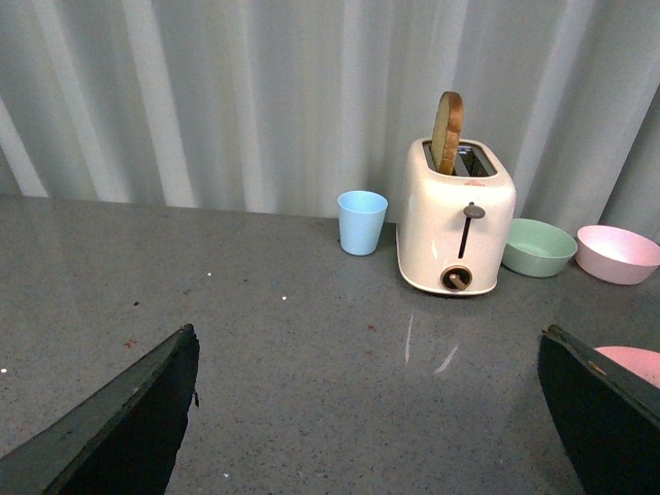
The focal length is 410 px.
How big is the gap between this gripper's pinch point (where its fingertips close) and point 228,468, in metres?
0.32

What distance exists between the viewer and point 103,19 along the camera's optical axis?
640mm

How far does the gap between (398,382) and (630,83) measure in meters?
0.54

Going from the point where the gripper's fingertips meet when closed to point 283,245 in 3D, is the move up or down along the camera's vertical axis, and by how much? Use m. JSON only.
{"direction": "up", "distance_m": 0.034}

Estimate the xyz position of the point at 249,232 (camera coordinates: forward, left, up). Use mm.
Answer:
(723, 141, 37)

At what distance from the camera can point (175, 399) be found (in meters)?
0.09

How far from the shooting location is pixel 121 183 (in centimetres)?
78.1

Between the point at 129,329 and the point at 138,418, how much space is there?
484 millimetres

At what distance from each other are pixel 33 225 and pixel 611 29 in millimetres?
974

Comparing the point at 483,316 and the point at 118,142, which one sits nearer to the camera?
the point at 483,316

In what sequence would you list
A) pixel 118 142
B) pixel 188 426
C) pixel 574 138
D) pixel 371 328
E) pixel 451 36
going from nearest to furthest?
pixel 188 426
pixel 371 328
pixel 451 36
pixel 574 138
pixel 118 142

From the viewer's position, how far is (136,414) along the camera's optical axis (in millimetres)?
72

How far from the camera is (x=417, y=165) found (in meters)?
0.56

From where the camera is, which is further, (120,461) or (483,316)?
(483,316)

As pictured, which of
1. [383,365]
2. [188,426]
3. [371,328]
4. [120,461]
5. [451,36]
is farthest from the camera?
[451,36]

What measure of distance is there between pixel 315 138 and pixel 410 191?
0.793 feet

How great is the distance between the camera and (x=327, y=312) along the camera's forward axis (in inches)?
21.30

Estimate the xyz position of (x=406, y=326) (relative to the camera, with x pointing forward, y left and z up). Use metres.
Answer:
(0.522, -0.098, -0.092)

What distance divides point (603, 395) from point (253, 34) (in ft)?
2.16

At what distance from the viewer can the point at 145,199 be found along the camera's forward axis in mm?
824

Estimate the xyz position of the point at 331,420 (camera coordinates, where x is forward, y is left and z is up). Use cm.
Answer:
(40.1, -0.2, -16.3)

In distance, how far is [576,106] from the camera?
645 mm

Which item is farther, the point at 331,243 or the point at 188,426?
the point at 331,243

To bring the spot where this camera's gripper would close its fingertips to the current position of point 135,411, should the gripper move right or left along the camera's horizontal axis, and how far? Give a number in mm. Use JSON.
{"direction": "left", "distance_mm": 43}

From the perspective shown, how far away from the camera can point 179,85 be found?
0.67 meters

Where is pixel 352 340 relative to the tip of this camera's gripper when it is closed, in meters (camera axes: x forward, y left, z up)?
(0.395, -0.018, -0.084)
